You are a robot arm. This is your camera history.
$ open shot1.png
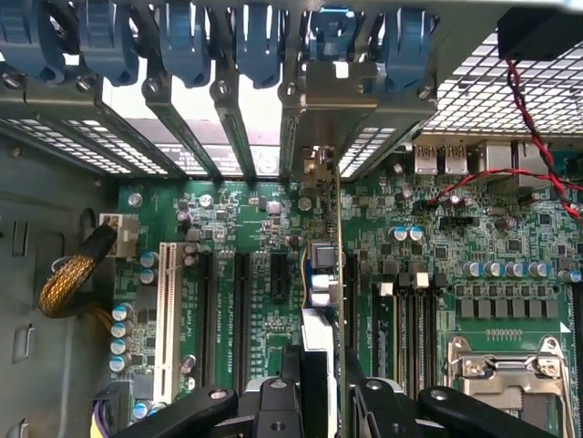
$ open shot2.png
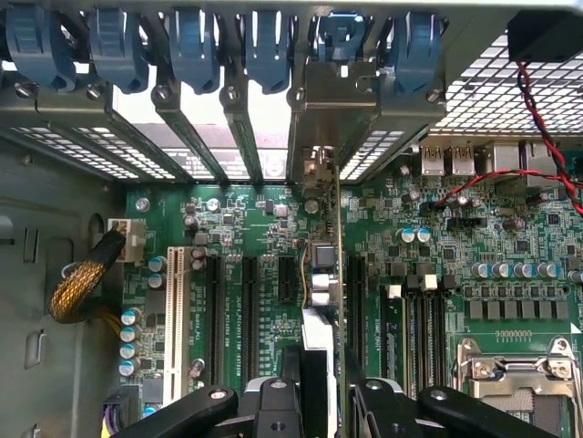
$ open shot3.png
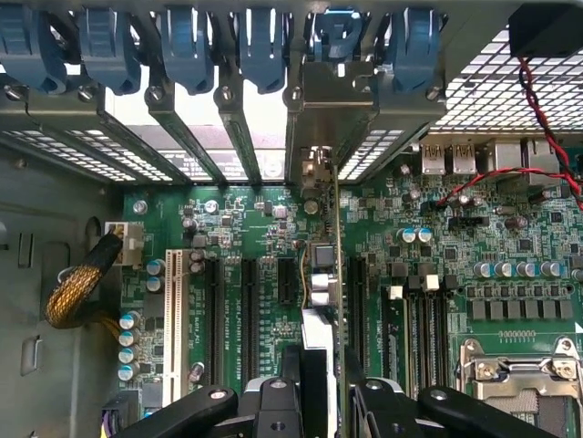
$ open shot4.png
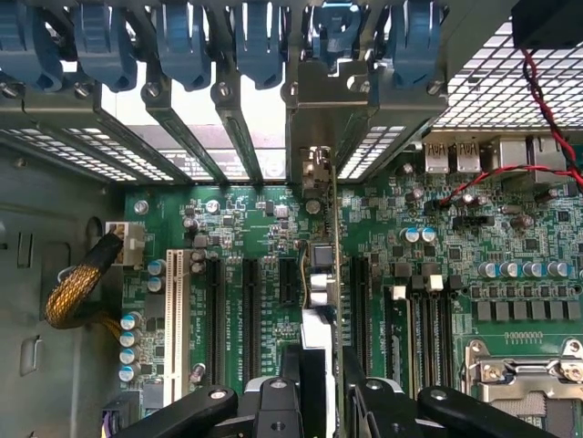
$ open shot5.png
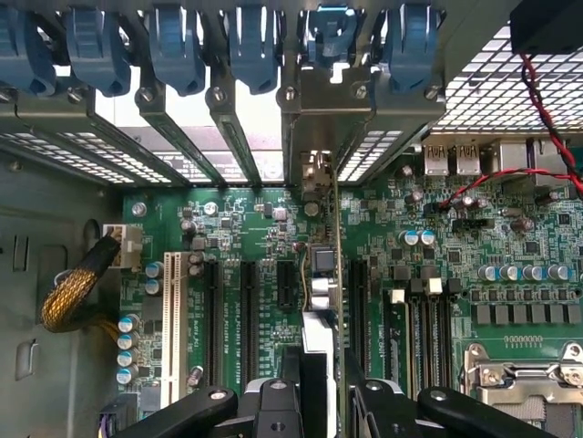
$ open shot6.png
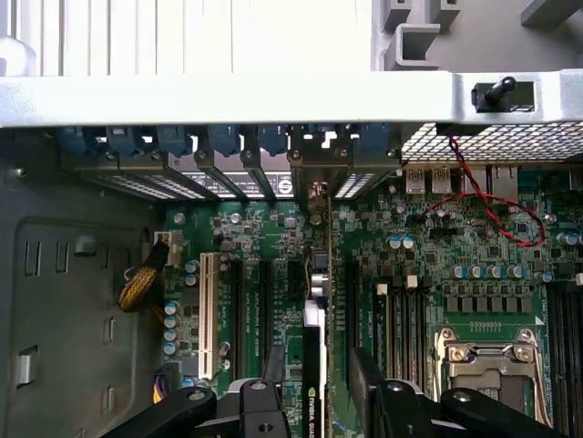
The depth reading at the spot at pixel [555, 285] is 25.3 cm.
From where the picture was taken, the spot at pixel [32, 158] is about 14.3 cm away.
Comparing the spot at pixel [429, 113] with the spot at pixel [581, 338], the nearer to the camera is the spot at pixel [429, 113].
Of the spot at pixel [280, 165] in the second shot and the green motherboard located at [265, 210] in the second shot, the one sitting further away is the green motherboard located at [265, 210] in the second shot.
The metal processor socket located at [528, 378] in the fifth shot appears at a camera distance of 19.7 cm.
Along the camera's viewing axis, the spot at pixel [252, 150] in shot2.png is 15.1 cm out.
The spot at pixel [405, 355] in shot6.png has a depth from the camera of 25.2 cm.
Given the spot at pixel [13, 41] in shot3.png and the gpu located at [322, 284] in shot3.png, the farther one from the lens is the gpu located at [322, 284] in shot3.png.
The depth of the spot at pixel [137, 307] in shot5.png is 20.3 cm.
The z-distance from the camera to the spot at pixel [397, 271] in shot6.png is 25.9 cm.
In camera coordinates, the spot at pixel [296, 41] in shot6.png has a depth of 29.6 cm.
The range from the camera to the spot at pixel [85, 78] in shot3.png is 10.2 cm.
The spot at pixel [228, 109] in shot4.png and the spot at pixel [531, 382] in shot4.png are 21.6 cm apart.
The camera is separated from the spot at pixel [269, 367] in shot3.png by 20.5 cm.
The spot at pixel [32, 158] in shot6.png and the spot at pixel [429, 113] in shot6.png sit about 15.2 cm from each other.
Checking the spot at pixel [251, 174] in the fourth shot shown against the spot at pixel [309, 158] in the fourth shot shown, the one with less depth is the spot at pixel [309, 158] in the fourth shot shown.
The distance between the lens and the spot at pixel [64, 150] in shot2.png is 14.4 cm.
